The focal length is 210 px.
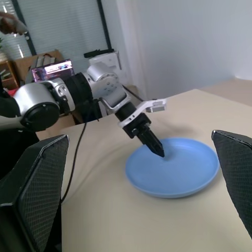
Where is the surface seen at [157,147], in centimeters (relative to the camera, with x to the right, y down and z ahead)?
(6.7, 4.7, 44.9)

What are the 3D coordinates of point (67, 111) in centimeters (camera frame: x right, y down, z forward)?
(-11.0, -2.7, 38.8)

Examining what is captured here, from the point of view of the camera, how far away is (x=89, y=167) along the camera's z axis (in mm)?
500

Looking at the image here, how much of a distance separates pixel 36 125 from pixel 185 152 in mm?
309

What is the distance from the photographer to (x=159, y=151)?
450mm

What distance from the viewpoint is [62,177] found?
9.0 cm

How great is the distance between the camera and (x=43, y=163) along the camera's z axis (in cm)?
7.0

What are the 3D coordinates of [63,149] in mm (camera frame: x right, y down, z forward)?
(-28, 11, 93)

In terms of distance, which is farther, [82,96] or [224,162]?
[82,96]

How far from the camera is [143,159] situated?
461mm

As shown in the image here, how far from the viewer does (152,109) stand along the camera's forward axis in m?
0.460

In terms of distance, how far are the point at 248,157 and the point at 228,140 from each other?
1.6 centimetres

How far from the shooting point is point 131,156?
1.512 ft

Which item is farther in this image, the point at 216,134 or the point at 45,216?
the point at 216,134

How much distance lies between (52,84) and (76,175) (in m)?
0.218

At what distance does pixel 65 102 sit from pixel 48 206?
1.061 ft

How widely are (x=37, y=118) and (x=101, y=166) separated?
207 millimetres

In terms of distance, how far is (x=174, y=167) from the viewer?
42.4cm

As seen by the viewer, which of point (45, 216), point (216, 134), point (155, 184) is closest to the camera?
point (45, 216)

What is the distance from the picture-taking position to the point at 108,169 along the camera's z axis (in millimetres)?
485

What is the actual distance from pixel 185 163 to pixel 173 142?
6.9 cm

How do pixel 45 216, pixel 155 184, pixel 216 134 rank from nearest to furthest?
pixel 45 216 < pixel 216 134 < pixel 155 184
